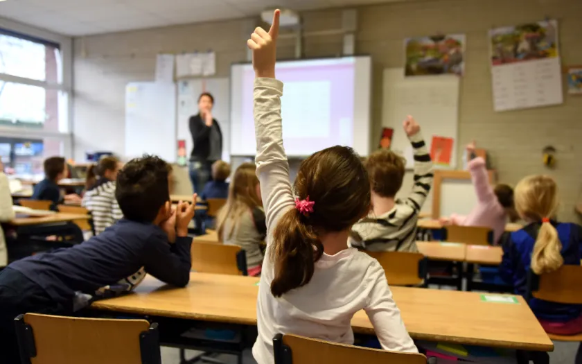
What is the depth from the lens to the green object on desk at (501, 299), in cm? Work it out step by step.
Edge pixels: (480, 297), (517, 300)
True span parallel to the image plane: about 12.7 cm
Apparent span = sqrt((517 - 480)^2 + (300 - 297)^2) = 37 px
Focal length: about 470 px
Distance = focal length * true span / apparent span = 470 * 12.7 / 37 = 161.3 cm
